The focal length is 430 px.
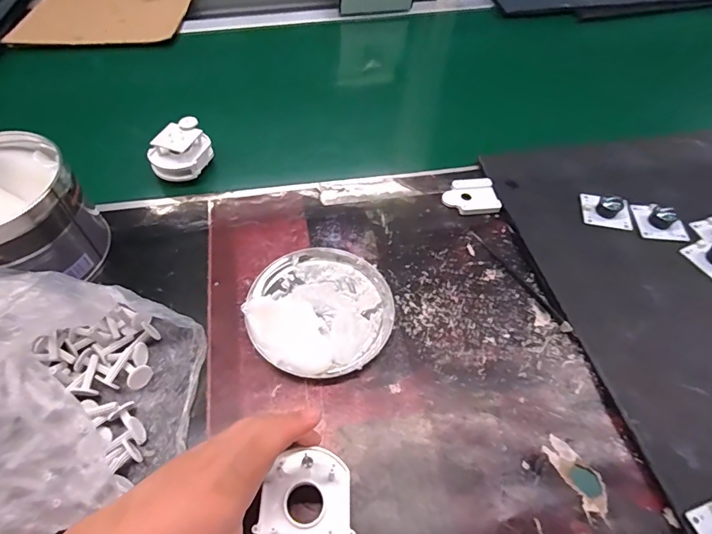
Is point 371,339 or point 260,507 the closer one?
point 260,507

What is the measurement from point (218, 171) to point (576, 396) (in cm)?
83.4

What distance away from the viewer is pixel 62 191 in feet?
1.129

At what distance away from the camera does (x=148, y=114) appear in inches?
30.48

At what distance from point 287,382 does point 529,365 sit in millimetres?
200

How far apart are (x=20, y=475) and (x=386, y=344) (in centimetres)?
28.3

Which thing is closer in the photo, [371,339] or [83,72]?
[371,339]

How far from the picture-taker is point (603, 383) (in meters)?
0.359

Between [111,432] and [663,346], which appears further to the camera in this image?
[663,346]

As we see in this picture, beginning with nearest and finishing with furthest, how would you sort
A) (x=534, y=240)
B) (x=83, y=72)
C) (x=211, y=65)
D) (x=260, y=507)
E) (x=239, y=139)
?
(x=260, y=507)
(x=534, y=240)
(x=83, y=72)
(x=211, y=65)
(x=239, y=139)

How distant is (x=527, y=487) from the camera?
318mm

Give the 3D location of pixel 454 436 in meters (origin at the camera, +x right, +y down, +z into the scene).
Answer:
(0.072, 0.128, 0.336)

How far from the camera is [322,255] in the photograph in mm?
424

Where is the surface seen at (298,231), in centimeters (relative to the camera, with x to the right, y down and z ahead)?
(-6.1, -3.7, 44.9)

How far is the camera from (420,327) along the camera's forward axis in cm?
39.0

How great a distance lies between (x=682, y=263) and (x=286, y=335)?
37.6 centimetres

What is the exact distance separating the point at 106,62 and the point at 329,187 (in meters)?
0.501

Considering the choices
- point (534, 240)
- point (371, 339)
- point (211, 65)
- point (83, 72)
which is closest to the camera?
point (371, 339)

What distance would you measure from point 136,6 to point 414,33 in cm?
50.8

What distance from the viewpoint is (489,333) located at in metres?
0.389

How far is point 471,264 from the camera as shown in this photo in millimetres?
432

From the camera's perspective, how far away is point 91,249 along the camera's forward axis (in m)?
0.393

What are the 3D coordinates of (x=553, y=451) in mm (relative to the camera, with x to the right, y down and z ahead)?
(143, 135, 333)
